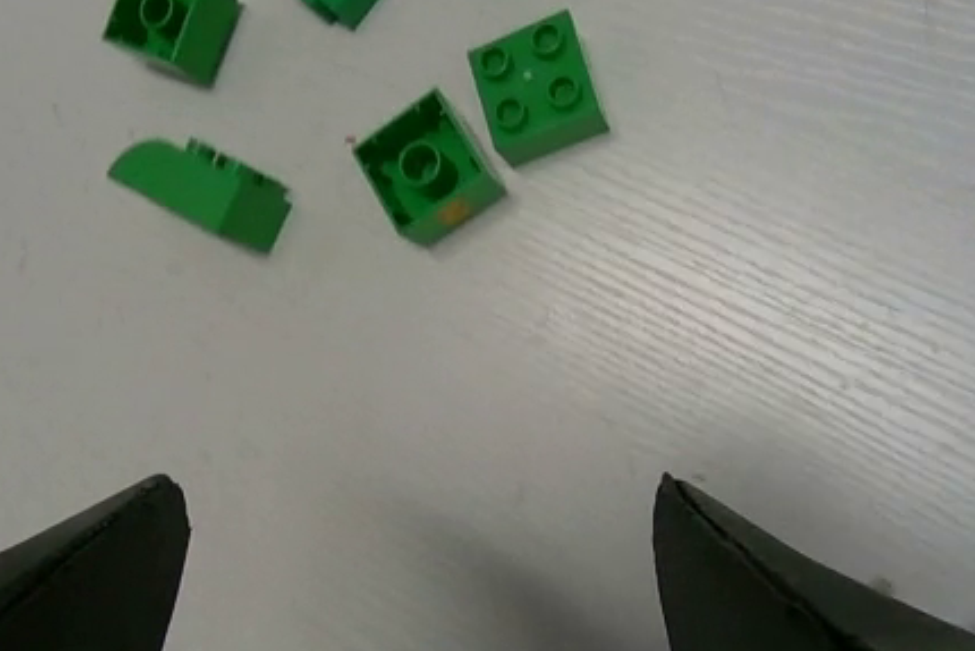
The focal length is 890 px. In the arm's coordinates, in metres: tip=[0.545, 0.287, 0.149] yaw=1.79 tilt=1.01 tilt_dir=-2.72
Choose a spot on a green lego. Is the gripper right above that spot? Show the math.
Green lego: pixel (175, 19)
Going straight down, the gripper lands at: (563, 494)
Gap right in the image ~ -0.122 m
Gap up in the image ~ 0.154 m
Image right, in the arm's axes = (cos(yaw), sin(yaw)) = (cos(1.79), sin(1.79)) = (-0.217, 0.976)
Image up, in the arm's axes = (-sin(yaw), cos(yaw)) = (-0.976, -0.217)
Move = gap right * image right + gap up * image up = -0.122 * (-0.217, 0.976) + 0.154 * (-0.976, -0.217) = (-0.124, -0.152) m
New position = tip + move = (0.545, 0.287) + (-0.124, -0.152) = (0.421, 0.135) m
Length of the move = sqrt((-0.124)**2 + (-0.152)**2) = 0.196 m
Lined up (within 0.02 m)? 0.196 >= 0.02, so no
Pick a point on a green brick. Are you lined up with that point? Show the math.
Green brick: pixel (533, 80)
Going straight down, the gripper lands at: (563, 494)
Gap right in the image ~ -0.003 m
Gap up in the image ~ 0.116 m
Image right, in the arm's axes = (cos(yaw), sin(yaw)) = (cos(1.79), sin(1.79)) = (-0.217, 0.976)
Image up, in the arm's axes = (-sin(yaw), cos(yaw)) = (-0.976, -0.217)
Move = gap right * image right + gap up * image up = -0.003 * (-0.217, 0.976) + 0.116 * (-0.976, -0.217) = (-0.113, -0.028) m
New position = tip + move = (0.545, 0.287) + (-0.113, -0.028) = (0.432, 0.259) m
Length of the move = sqrt((-0.113)**2 + (-0.028)**2) = 0.116 m
Lined up (within 0.02 m)? 0.116 >= 0.02, so no
